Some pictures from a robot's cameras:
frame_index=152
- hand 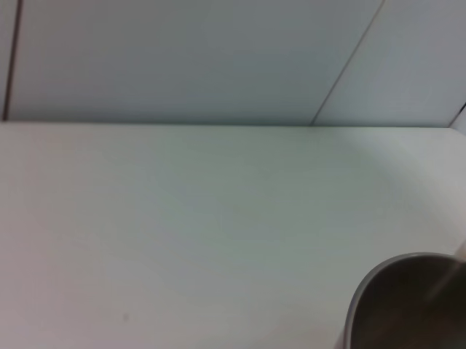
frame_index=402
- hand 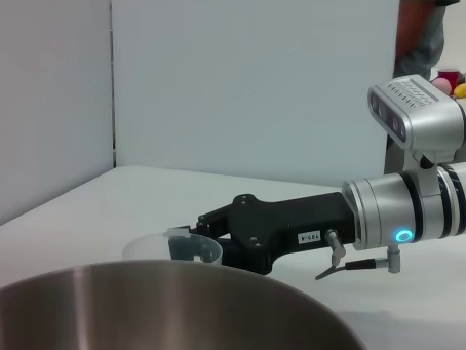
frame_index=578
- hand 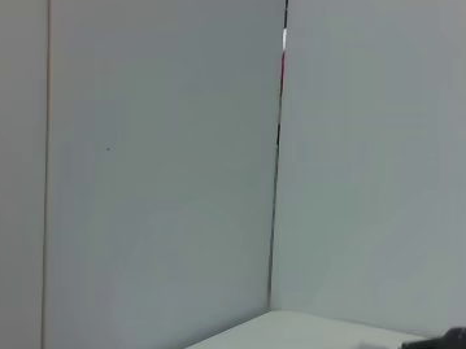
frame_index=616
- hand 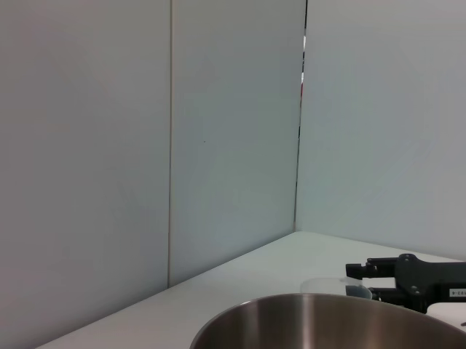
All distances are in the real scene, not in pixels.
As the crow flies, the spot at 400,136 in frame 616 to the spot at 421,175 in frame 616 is 8.1 cm.
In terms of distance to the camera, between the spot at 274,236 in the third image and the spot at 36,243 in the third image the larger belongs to the spot at 274,236 in the third image.
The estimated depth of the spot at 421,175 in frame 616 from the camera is 82.2 cm.
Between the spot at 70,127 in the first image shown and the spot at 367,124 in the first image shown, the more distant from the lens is the spot at 367,124 in the first image shown.
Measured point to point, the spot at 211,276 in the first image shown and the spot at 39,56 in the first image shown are 22.7 cm apart.
